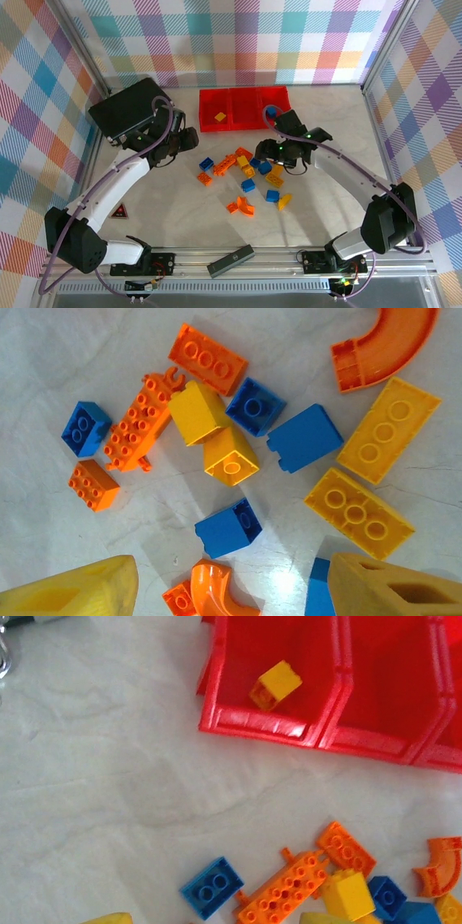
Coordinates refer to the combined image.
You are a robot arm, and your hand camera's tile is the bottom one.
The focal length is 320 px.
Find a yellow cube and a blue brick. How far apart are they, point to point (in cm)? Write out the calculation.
Yellow cube: pixel (349, 894), depth ≈ 29.7 cm
Blue brick: pixel (212, 886), depth ≈ 27.8 cm
Gap across the image ≈ 12.9 cm
Depth gap = 29.7 − 27.8 = 1.9 cm
Total distance = √(gap across the image² + depth gap²) = √(12.9² + 1.9²) = 13.0 cm
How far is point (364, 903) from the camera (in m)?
0.299
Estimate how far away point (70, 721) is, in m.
0.293
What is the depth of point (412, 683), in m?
0.340
